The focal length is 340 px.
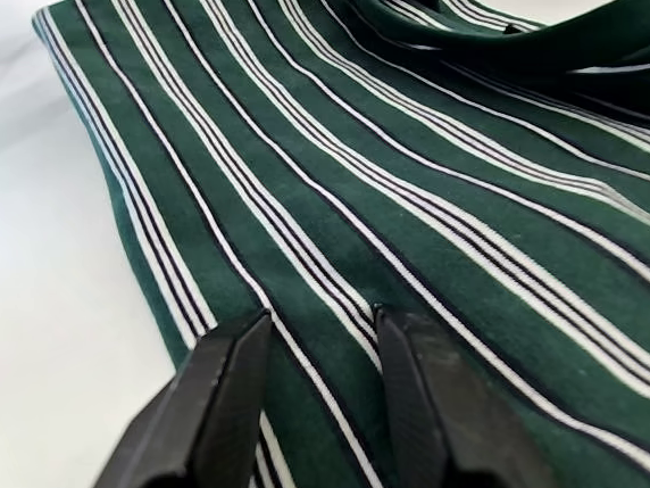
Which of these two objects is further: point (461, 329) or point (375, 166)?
point (375, 166)

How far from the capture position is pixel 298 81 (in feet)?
0.586

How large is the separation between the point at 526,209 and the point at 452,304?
4.4 centimetres

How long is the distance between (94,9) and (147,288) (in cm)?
17.3

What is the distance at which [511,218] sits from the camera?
107 millimetres

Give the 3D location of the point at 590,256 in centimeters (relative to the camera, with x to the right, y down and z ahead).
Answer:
(7.3, 0.3, 9.3)

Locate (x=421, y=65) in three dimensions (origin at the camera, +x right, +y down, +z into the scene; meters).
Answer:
(0.048, -0.087, 0.177)

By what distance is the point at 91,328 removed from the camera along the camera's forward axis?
11.4 centimetres

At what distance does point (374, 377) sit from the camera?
88 millimetres

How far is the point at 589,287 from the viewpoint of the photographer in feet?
0.290

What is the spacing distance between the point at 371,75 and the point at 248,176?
8.8 centimetres

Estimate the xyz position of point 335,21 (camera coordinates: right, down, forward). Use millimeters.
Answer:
(7, -131, 216)

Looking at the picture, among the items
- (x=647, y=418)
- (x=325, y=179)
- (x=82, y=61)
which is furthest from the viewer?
(x=82, y=61)

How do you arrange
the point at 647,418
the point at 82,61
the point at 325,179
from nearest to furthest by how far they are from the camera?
the point at 647,418 → the point at 325,179 → the point at 82,61

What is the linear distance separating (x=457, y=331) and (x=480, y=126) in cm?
9.5

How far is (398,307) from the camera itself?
0.095 metres

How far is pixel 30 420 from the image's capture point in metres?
0.099

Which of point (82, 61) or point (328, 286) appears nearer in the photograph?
point (328, 286)

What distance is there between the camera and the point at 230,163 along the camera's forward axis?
140mm

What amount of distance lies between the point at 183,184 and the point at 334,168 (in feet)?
0.187

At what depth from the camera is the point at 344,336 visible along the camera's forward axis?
0.313 ft

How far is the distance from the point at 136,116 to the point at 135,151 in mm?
24
